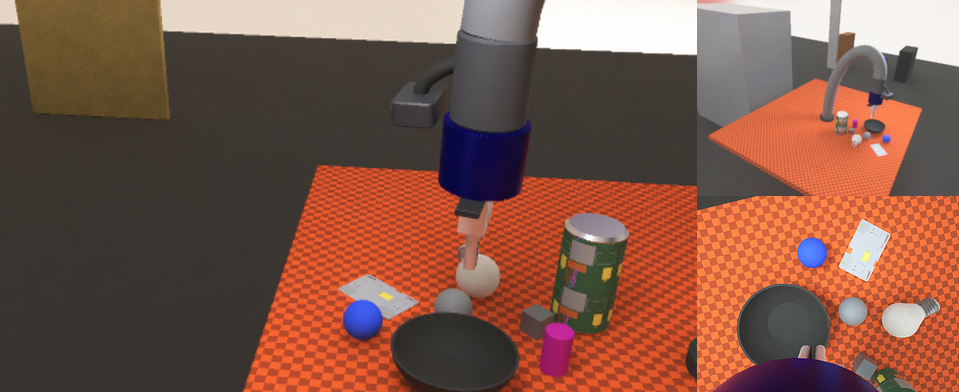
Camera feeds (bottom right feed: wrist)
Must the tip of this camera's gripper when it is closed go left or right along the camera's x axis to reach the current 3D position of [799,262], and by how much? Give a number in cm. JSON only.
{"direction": "left", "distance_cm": 3.2}

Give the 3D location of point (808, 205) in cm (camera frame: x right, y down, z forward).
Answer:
(-3.1, -13.8, 24.1)

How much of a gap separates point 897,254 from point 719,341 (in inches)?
12.52

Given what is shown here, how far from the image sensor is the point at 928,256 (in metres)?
0.260

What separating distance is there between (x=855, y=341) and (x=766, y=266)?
189 millimetres

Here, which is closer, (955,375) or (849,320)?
(849,320)

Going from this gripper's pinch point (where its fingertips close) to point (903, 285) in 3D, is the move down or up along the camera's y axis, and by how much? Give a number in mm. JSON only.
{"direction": "up", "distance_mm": 68}

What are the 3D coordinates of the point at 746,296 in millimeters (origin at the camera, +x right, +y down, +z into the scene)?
(-128, 4, 244)

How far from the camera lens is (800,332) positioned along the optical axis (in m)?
0.249

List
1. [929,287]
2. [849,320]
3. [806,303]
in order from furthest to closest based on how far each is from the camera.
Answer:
[929,287] > [806,303] > [849,320]

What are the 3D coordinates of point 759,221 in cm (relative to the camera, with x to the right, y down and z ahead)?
(-10.5, -11.1, 23.8)

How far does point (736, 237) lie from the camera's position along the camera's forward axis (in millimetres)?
237

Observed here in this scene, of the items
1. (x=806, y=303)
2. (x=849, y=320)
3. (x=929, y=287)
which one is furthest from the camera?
(x=929, y=287)

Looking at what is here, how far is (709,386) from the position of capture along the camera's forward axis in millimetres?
249

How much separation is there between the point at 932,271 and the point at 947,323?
3.73 inches

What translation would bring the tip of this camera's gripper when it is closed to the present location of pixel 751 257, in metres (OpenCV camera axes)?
(-0.104, -0.109, 0.099)

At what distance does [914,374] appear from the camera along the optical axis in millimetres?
271

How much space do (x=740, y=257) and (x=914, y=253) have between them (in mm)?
281

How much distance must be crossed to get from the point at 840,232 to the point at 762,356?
22.1 cm

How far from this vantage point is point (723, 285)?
0.789 ft

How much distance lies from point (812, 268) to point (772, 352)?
14.2cm

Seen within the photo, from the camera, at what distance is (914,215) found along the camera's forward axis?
254mm

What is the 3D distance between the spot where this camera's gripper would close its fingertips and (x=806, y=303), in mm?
107

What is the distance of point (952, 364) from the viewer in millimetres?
275

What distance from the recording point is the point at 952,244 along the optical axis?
0.261 metres

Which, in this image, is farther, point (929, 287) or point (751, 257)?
point (929, 287)
